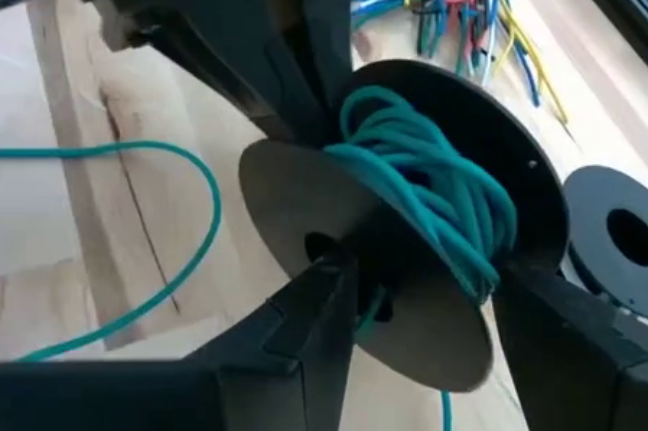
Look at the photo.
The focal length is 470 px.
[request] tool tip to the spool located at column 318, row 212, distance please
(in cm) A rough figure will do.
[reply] 3 cm
